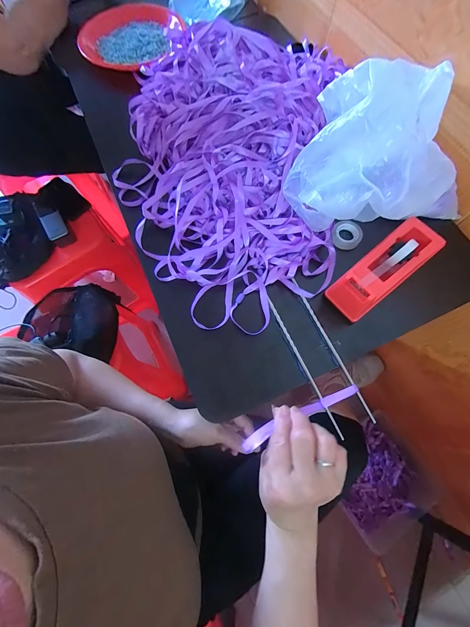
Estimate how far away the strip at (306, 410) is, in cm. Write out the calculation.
Edges: (242, 447), (354, 384)
Actual size ≈ 15.4 cm
Size in the image = √((354 − 242)² + (447 − 384)²) = 129 px
Focal length ≈ 270 px
Distance = focal length × actual size ÷ size in the image = 270 × 15.4 ÷ 129 = 32.2 cm
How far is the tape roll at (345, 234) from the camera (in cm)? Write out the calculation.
Edges: (331, 235), (363, 235)
Actual size ≈ 5.1 cm
Size in the image = 363 − 331 = 32 px
Distance = focal length × actual size ÷ size in the image = 270 × 5.1 ÷ 32 = 43.0 cm
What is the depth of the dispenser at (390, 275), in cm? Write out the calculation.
Edges: (337, 310), (430, 228)
Actual size ≈ 17.2 cm
Size in the image = √((430 − 337)² + (310 − 228)²) = 124 px
Distance = focal length × actual size ÷ size in the image = 270 × 17.2 ÷ 124 = 37.5 cm
